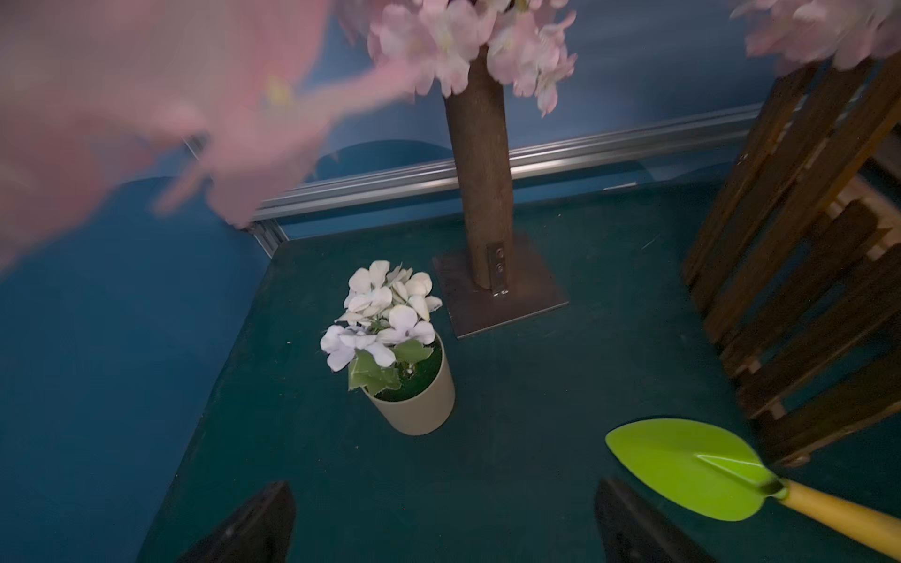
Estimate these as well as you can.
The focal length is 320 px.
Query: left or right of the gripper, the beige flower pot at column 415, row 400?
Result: left
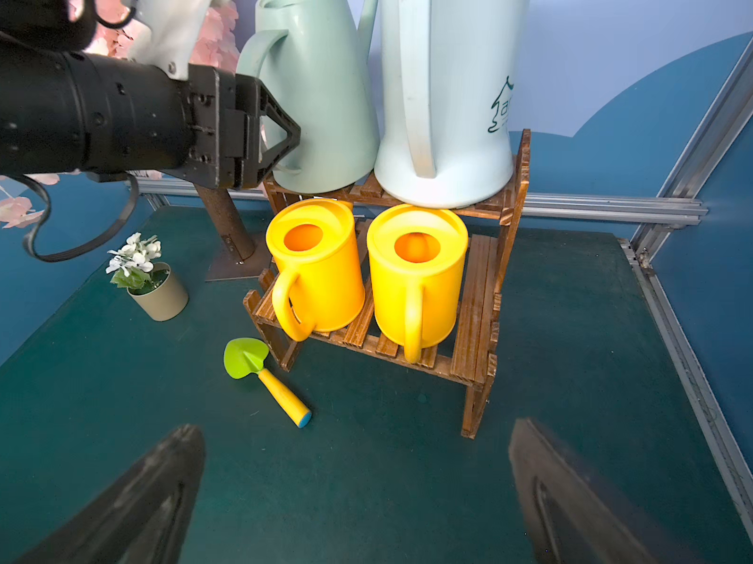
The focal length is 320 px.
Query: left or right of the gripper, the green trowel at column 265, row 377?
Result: left
